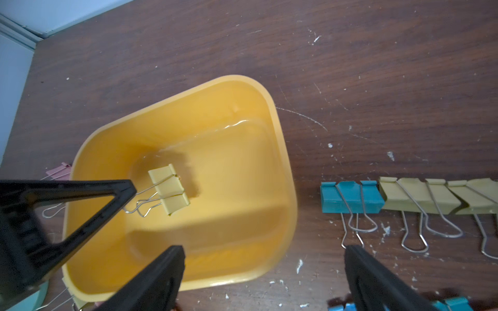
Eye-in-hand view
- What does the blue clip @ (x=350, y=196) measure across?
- 3.0 cm
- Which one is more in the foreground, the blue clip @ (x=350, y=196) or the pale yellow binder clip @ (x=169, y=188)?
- the blue clip
